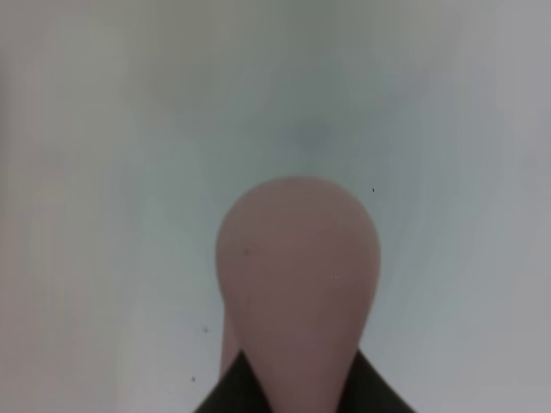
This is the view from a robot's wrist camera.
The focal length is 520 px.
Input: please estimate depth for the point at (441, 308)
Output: Maybe 32.3 cm.
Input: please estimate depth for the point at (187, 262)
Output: Maybe 31.6 cm.
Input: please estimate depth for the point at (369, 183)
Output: Maybe 31.7 cm.
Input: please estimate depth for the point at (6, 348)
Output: Maybe 31.7 cm.
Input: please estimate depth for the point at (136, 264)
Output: Maybe 31.5 cm.
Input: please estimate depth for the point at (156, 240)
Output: Maybe 31.5 cm.
